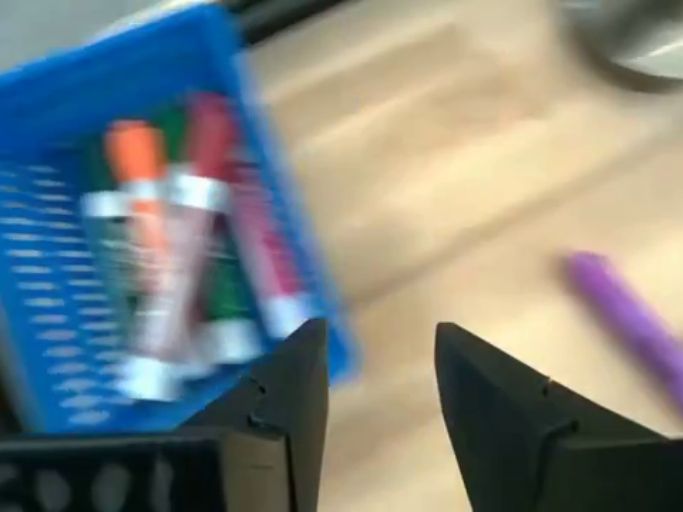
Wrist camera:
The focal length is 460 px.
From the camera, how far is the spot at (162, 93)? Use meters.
0.196 meters
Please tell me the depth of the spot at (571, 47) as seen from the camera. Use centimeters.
22.8 centimeters
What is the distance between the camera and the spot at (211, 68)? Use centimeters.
19.1 centimeters
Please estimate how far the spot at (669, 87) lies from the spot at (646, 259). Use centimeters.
8.7 centimeters
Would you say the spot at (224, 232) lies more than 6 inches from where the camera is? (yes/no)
Yes
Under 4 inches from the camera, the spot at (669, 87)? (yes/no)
No
